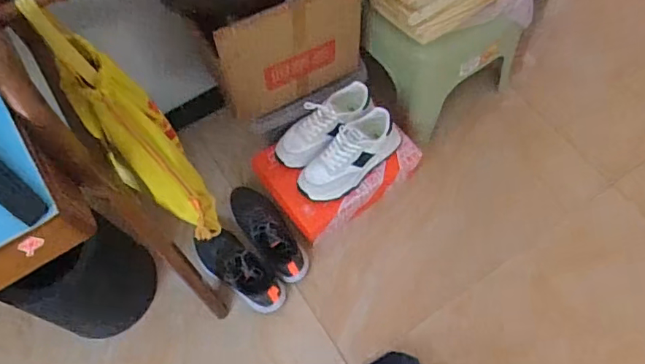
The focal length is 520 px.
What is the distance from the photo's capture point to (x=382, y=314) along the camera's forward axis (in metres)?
1.19

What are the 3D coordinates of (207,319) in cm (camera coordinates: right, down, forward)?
(-26.6, 31.7, 120.4)

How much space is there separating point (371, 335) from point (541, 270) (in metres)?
0.43

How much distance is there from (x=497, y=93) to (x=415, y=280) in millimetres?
529

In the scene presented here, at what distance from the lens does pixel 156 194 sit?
85.9 centimetres

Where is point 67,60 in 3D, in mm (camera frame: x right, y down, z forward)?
(-353, -168, 719)

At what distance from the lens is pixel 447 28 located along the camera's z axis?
1122 millimetres

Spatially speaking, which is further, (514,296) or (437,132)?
(437,132)

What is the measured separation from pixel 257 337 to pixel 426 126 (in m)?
0.66

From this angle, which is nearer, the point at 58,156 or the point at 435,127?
the point at 58,156

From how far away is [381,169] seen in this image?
1.21 m

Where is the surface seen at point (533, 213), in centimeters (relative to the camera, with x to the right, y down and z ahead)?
(51.4, 7.5, 126.4)

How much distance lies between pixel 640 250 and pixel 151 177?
3.655 ft

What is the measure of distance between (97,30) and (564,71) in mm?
1468

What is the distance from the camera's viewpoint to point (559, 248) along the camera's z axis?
4.087 feet

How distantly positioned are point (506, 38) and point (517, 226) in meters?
0.44

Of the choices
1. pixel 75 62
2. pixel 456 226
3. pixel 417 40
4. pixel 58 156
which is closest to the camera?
pixel 58 156

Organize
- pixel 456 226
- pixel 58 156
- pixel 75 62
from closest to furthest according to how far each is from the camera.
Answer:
pixel 58 156 → pixel 75 62 → pixel 456 226

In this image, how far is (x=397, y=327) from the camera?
116.9cm

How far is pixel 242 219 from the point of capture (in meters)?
1.28

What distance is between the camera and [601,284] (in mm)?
1216

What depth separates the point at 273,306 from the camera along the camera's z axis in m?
1.20

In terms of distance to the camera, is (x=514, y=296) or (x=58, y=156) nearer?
(x=58, y=156)
